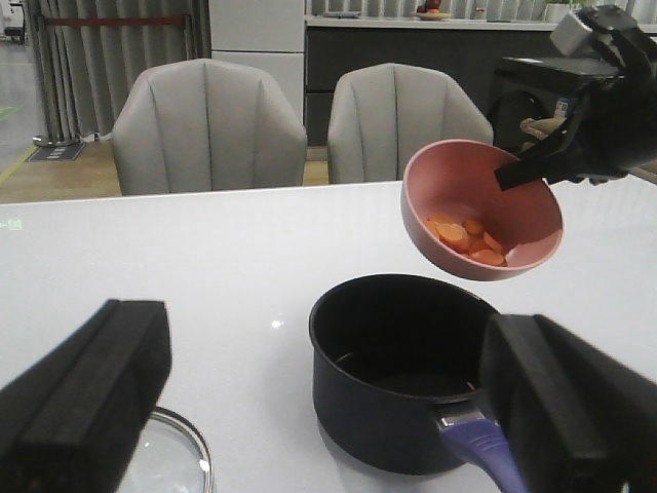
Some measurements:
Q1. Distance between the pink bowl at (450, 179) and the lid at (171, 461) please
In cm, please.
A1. approx. 32.9 centimeters

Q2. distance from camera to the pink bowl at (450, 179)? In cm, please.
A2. approx. 45.6 centimeters

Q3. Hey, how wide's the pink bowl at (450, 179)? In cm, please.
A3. approx. 13.2 centimeters

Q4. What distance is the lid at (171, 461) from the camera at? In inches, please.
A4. approx. 15.6 inches

